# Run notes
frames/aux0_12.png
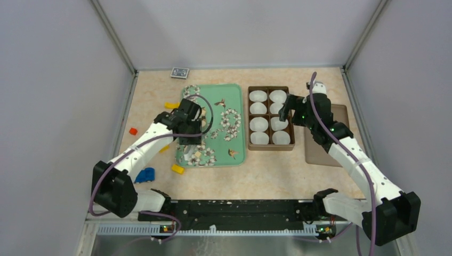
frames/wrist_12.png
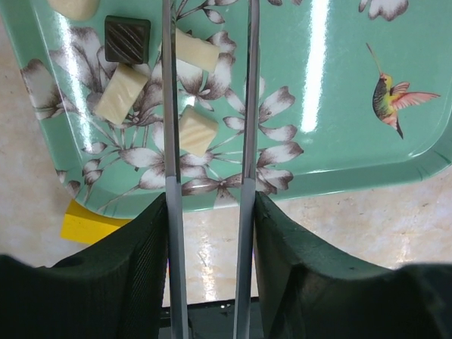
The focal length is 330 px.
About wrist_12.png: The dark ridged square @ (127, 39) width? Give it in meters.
0.025 m
